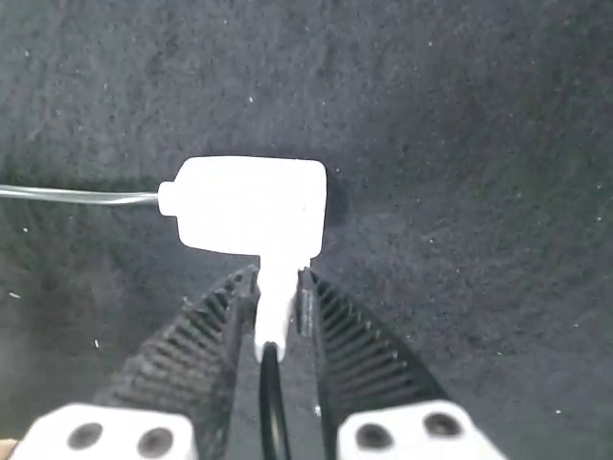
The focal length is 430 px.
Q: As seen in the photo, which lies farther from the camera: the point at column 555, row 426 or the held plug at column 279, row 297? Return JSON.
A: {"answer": "point at column 555, row 426"}
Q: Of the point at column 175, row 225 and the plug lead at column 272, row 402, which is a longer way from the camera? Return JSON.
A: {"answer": "point at column 175, row 225"}
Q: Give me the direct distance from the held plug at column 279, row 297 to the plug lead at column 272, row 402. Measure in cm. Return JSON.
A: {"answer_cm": 2.9}
